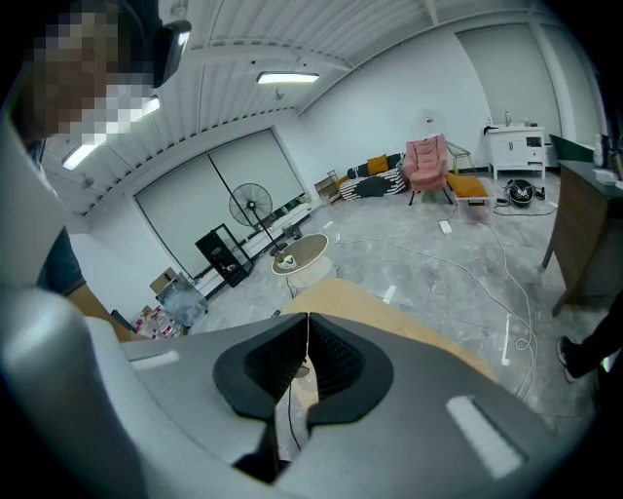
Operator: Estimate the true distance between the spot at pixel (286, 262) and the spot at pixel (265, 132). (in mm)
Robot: They're about 3965 millimetres apart.
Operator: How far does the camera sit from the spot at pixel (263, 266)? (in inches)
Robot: The depth is 110.3 inches.
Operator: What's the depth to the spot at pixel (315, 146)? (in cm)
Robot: Its depth is about 398.7 centimetres.
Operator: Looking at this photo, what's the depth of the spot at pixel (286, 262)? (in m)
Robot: Close to 1.156 metres.
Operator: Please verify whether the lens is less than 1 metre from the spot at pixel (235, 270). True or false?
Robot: false
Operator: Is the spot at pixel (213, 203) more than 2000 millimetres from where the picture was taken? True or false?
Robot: true
